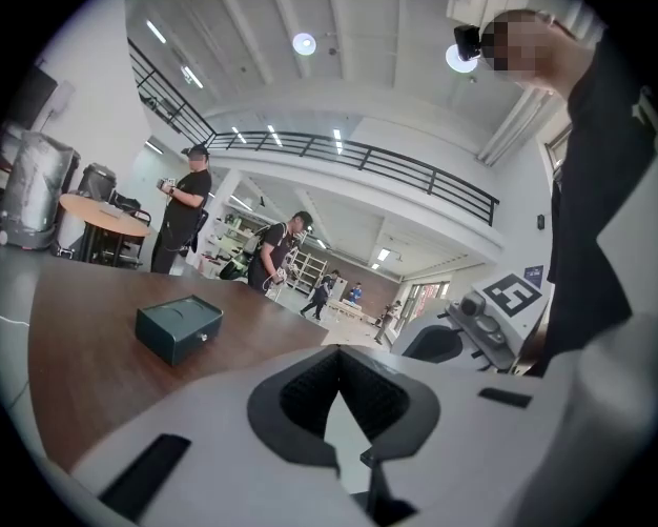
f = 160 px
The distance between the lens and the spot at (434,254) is 330.2 cm.
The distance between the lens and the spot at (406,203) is 214.5 cm.
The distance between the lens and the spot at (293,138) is 318.0 cm.
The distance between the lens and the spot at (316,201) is 374.4 cm.
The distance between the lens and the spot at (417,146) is 253.5 cm.
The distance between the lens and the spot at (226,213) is 324.8 cm.
